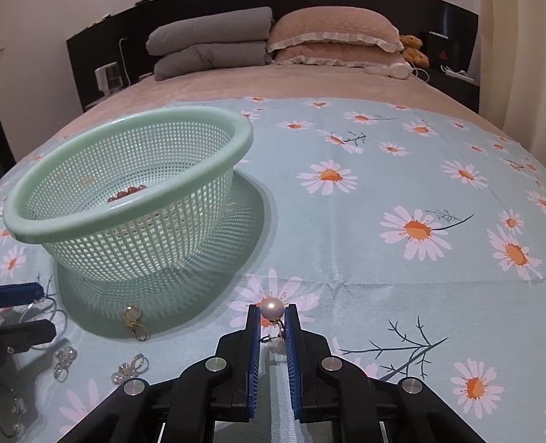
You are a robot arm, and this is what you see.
Looking at pixel (246, 72) and pixel (90, 421), what sits nearer the lens is pixel (90, 421).
A straight line from pixel (438, 108) to pixel (246, 72) would be 28.0 inches long.
For pixel (66, 268) versus pixel (470, 191), closer to the camera is pixel (66, 268).
Given pixel (389, 236) and pixel (438, 108), the farther one from the lens is pixel (438, 108).
